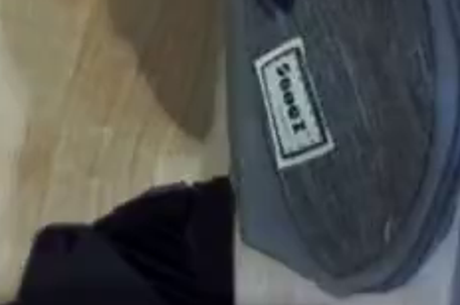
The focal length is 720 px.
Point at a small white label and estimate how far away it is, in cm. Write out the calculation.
Pixel: (298, 127)
Endpoints: (273, 50), (307, 159)
Apparent span = sqrt((307 - 273)**2 + (159 - 50)**2) = 114 px
True span ~ 3.7 cm
Depth = focal length * true span / apparent span = 720 * 3.7 / 114 = 23.4 cm
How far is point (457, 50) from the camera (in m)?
0.183
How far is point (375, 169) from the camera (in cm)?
19.8
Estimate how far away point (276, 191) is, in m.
0.227
